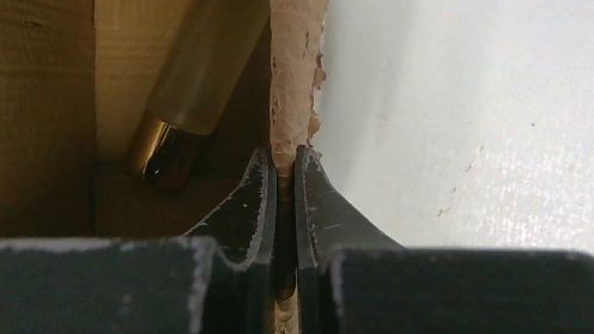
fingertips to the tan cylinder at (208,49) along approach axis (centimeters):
10
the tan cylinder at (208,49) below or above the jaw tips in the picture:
above
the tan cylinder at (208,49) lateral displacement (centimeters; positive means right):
-4
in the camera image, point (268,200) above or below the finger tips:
below
